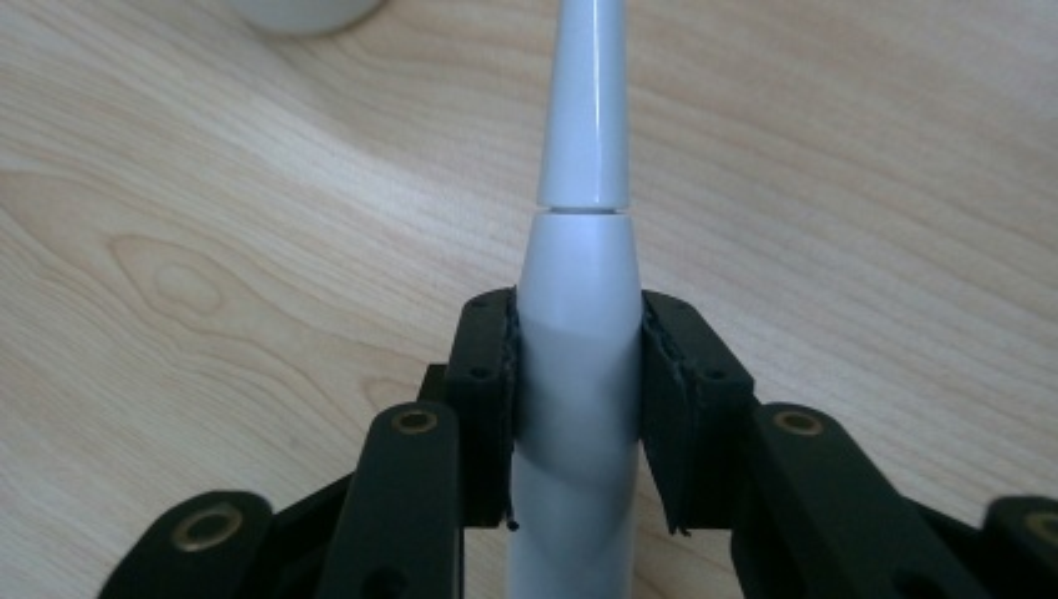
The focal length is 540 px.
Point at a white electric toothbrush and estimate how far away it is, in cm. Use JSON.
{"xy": [577, 288], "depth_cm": 9.1}
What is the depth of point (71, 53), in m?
0.19
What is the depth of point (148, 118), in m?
0.18
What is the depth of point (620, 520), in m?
0.10
